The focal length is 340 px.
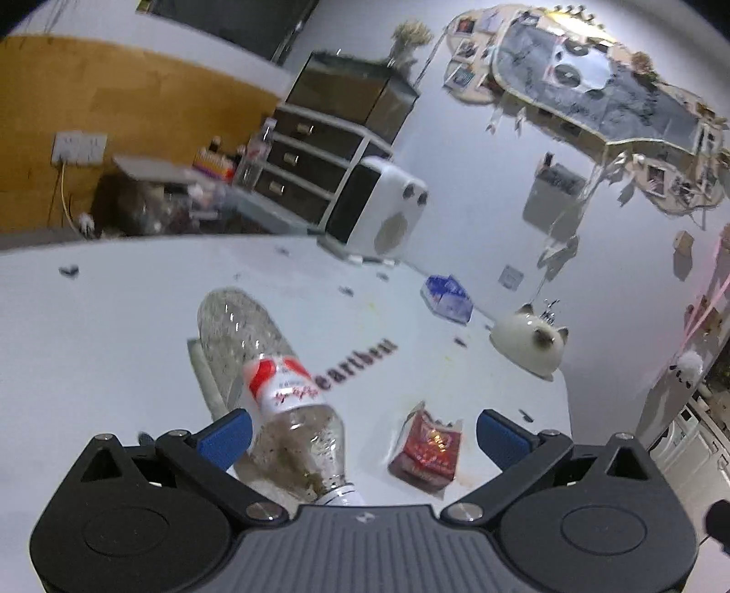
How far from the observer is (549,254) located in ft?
2.543

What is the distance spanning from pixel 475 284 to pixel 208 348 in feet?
2.526

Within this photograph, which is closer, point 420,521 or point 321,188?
point 420,521

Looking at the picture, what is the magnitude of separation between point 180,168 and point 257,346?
900 mm

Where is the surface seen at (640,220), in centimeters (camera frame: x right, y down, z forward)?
(71.2, -29.3, 62.4)

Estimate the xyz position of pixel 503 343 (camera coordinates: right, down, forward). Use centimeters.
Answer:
(29.7, 2.0, 68.8)

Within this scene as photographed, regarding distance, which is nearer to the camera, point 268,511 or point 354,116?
point 268,511

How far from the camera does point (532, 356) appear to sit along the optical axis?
2.141ft

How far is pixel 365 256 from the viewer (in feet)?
2.506

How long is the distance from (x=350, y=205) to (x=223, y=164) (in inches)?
20.11

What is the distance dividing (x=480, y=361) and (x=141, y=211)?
0.832 m

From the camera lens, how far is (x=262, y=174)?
0.861 meters

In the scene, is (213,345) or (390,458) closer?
(213,345)

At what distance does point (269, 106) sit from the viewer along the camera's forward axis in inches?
40.03

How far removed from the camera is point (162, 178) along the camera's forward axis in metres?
0.660

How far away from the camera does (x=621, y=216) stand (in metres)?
0.652

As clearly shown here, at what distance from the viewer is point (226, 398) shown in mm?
238

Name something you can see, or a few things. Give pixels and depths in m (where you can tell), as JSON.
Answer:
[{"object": "red snack wrapper", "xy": [429, 447], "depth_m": 0.292}, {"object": "white table", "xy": [91, 342], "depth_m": 0.230}, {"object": "empty clear plastic bottle", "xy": [274, 388]}]
